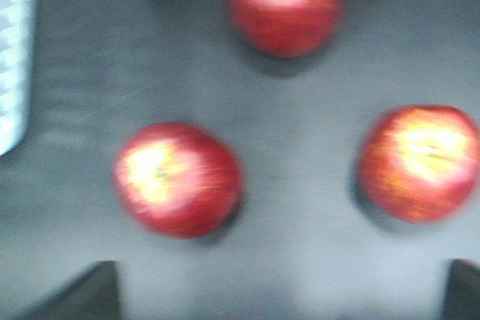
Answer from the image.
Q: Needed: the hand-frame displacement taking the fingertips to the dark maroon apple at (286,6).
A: Right 0.2 inches, up 2.6 inches, forward 7.3 inches
